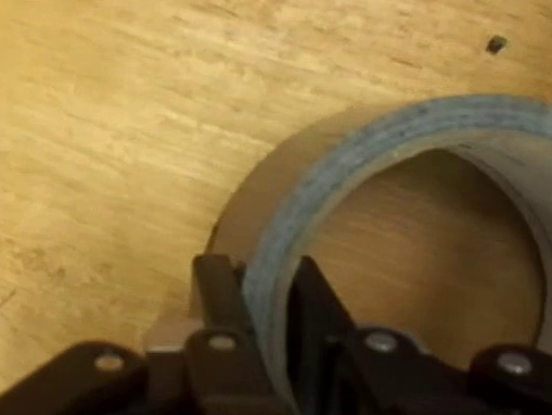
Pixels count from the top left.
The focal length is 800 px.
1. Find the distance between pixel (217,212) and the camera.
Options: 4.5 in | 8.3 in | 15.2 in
8.3 in
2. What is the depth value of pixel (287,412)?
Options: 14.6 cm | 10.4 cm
10.4 cm
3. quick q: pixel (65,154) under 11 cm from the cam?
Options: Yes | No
No
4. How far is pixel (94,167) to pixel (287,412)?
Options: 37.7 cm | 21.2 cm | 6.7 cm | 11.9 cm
11.9 cm
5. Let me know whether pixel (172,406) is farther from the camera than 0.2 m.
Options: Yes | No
No
